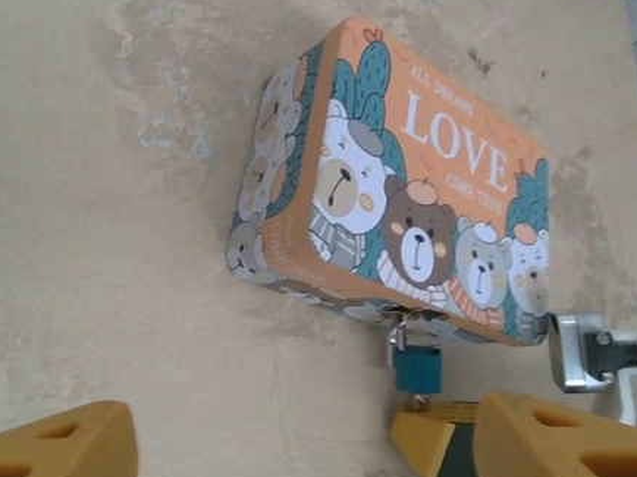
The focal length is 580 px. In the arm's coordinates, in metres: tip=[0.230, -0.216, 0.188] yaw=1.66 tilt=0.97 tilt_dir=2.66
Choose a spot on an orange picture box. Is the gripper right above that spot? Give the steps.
Orange picture box: pixel (449, 144)
Where the gripper would land: (30, 411)
Offset right in the image ≈ 0.172 m
Offset up in the image ≈ 0.136 m
Image right, in the arm's axes = (cos(yaw), sin(yaw)) = (cos(1.66), sin(1.66)) = (-0.089, 0.996)
Image up, in the arm's axes = (-sin(yaw), cos(yaw)) = (-0.996, -0.089)
Move = offset right × image right + offset up × image up = 0.172 × (-0.089, 0.996) + 0.136 × (-0.996, -0.089) = (-0.151, 0.159) m
Goal = tip + move = (0.230, -0.216) + (-0.151, 0.159) = (0.079, -0.057) m
Length of the move = √((-0.151)² + 0.159²) = 0.219 m
Lined up (within 0.02 m)? 0.219 ≥ 0.02, so no
